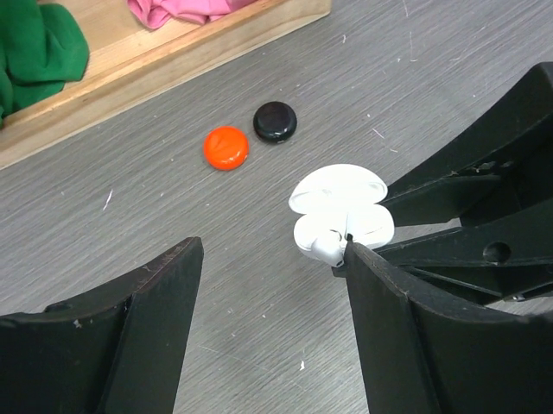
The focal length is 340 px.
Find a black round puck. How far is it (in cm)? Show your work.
Position in the image: (275, 121)
Opposite edges: (253, 122), (296, 122)
Apparent size = 296 - 253 = 43 px
Real size ≈ 4.7 cm
Distance from the camera = focal length · real size / apparent size = 340 · 4.7 / 43 = 37.2 cm
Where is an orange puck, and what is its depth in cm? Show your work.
Position in the image: (225, 146)
Opposite edges: (203, 147), (248, 147)
Apparent size = 248 - 203 = 45 px
Real size ≈ 4.8 cm
Distance from the camera = focal length · real size / apparent size = 340 · 4.8 / 45 = 36.3 cm
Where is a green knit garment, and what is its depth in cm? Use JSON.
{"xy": [45, 52], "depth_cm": 41.2}
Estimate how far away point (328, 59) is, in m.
0.412
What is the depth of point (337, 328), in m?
0.323
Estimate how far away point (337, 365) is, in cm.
31.4
